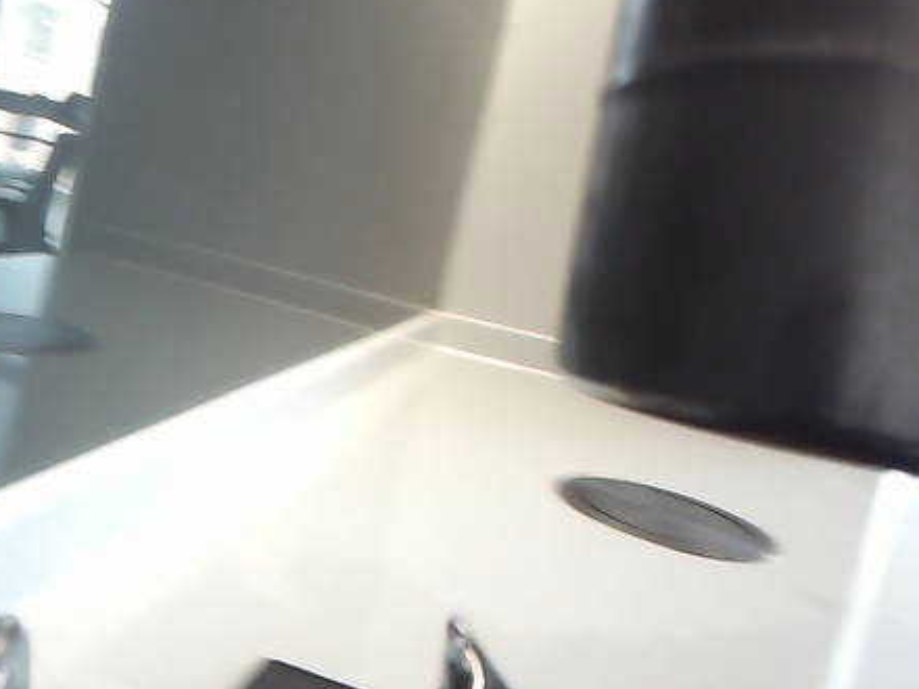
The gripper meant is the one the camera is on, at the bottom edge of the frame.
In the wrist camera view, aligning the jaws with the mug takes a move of 66 mm to the right and 38 mm up.
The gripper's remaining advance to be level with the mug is 47 mm.
